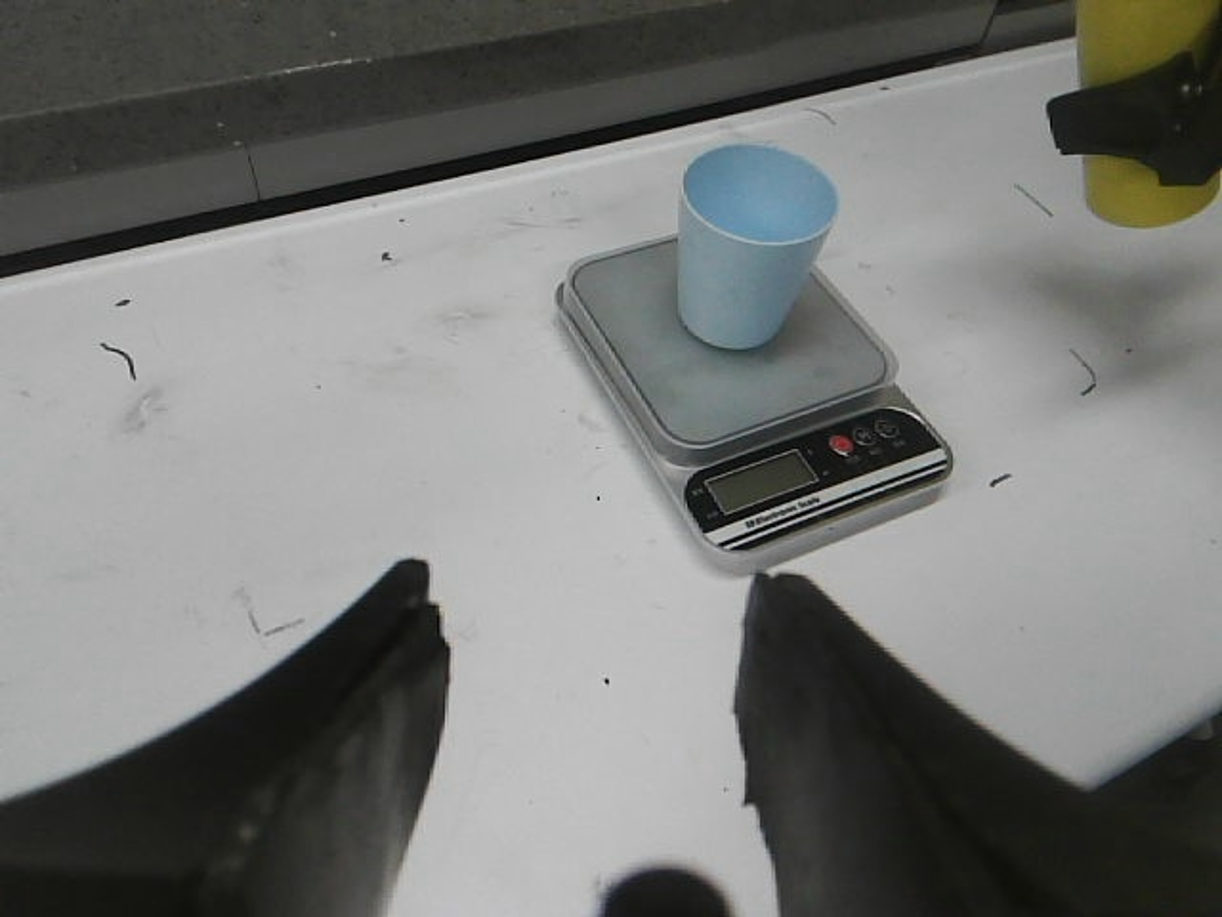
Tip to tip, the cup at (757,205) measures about 9.9cm.
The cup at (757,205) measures 6.6cm across.
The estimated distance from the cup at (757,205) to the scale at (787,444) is 12.2cm.
